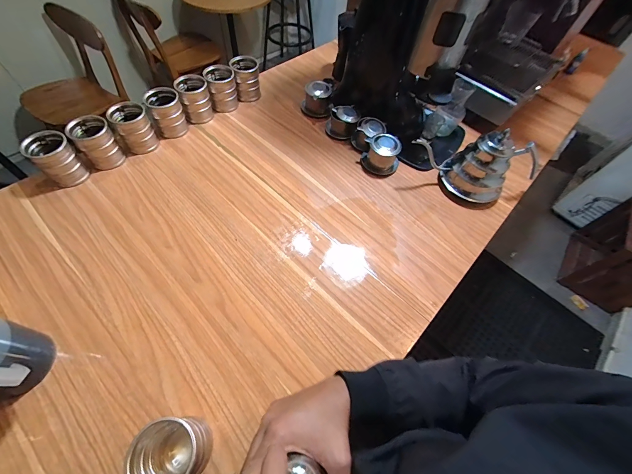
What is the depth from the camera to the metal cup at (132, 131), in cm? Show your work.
Edges: (120, 102), (146, 153)
Actual size across the view ~ 13.3 cm
Size in pixels = sqrt((146 - 120)**2 + (153 - 102)**2) = 57 px
Focal length ~ 280 px
Depth = focal length * actual size / size in pixels = 280 * 13.3 / 57 = 65.3 cm
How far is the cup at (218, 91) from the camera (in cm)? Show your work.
Edges: (214, 64), (230, 112)
Actual size across the view ~ 13.4 cm
Size in pixels = sqrt((230 - 214)**2 + (112 - 64)**2) = 51 px
Depth = focal length * actual size / size in pixels = 280 * 13.4 / 51 = 73.6 cm
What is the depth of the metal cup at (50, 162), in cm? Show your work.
Edges: (32, 133), (81, 183)
Actual size across the view ~ 14.4 cm
Size in pixels = sqrt((81 - 32)**2 + (183 - 133)**2) = 70 px
Depth = focal length * actual size / size in pixels = 280 * 14.4 / 70 = 57.6 cm
